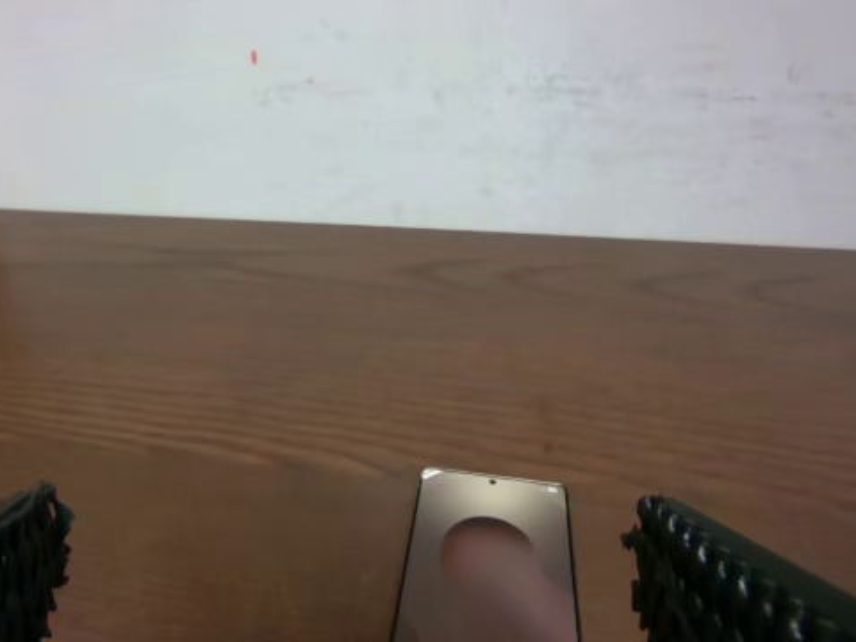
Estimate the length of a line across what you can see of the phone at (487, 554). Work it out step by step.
Physical size ≈ 7.6 cm
Opposite edges: (407, 554), (571, 554)
Apparent size = 571 - 407 = 164 px
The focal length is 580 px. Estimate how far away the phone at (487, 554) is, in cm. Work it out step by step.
Distance = focal length · physical size / apparent size = 580 · 7.6 / 164 = 26.9 cm
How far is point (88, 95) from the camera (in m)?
0.592
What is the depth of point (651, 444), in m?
0.342
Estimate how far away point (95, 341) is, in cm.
43.7
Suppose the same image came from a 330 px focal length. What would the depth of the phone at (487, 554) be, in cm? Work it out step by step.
Distance = focal length · physical size / apparent size = 330 · 7.6 / 164 = 15.3 cm
